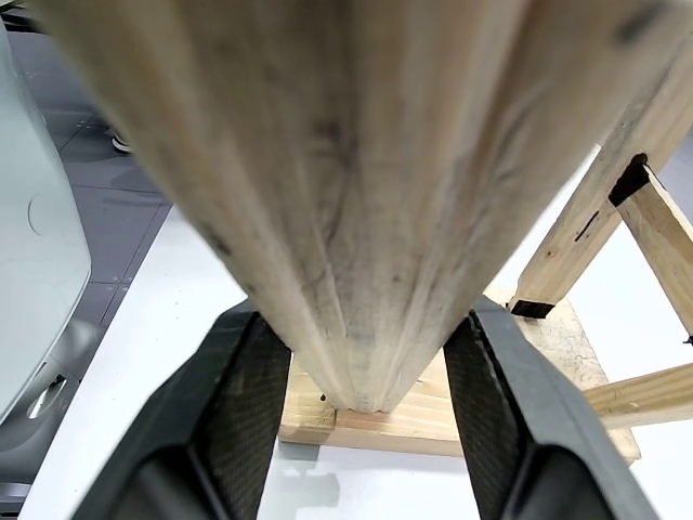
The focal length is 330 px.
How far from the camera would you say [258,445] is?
69 mm

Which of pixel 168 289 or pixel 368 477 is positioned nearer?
pixel 368 477

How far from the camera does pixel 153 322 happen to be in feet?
0.803

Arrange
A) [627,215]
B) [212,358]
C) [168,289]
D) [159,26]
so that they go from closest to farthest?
1. [159,26]
2. [212,358]
3. [627,215]
4. [168,289]

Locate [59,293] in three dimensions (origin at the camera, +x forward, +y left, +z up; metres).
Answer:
(0.190, 0.172, -0.009)

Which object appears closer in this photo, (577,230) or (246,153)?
(246,153)

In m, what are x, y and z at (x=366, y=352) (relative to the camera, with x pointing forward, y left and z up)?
(0.078, -0.002, -0.018)

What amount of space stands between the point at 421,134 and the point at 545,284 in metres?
0.250

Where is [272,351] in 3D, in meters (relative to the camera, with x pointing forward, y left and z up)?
(0.074, 0.019, -0.017)

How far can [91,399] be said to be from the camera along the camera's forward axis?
20.9cm

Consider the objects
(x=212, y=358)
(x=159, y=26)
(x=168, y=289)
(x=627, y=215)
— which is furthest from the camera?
(x=168, y=289)

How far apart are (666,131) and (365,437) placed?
23.3 cm

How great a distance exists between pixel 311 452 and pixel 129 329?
0.158m

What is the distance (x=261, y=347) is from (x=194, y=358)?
1.3cm

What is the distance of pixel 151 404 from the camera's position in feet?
0.191

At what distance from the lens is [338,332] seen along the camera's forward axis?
7.0 cm

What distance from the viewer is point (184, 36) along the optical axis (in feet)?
0.100

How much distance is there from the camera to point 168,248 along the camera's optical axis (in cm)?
29.1

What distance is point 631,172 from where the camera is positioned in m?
0.187

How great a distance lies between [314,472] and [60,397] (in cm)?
17.2

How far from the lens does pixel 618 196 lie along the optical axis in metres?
0.193

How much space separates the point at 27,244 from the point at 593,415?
24.4 centimetres

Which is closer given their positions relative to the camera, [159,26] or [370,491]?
[159,26]
